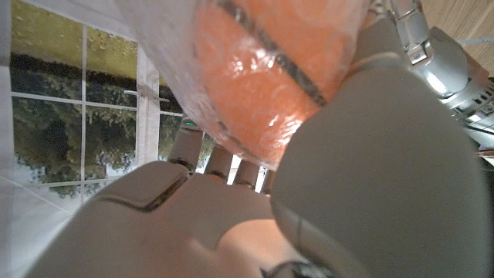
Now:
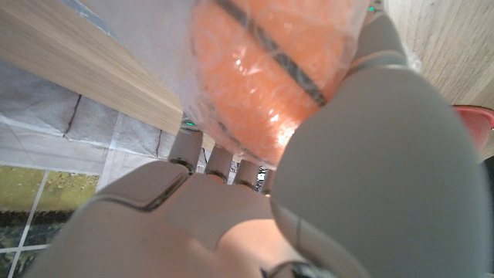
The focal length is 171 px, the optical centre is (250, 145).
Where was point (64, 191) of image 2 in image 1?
[107, 53]
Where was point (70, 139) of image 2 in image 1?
out of view
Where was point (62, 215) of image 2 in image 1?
[112, 79]
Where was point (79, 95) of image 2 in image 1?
out of view
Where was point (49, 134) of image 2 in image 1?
out of view
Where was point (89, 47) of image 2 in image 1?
out of view
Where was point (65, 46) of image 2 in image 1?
out of view
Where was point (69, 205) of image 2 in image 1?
[115, 69]
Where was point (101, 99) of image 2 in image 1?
out of view
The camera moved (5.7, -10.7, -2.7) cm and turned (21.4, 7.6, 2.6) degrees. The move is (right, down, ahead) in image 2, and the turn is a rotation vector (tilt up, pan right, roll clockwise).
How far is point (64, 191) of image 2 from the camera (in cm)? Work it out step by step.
Same point in image 1: (107, 53)
Lens distortion: small, but non-square pixels can throw off triangulation
Depth ≈ 33.5 cm
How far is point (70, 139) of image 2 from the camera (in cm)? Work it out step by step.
Same point in image 1: out of view, so can't triangulate
Depth ≈ 35.1 cm
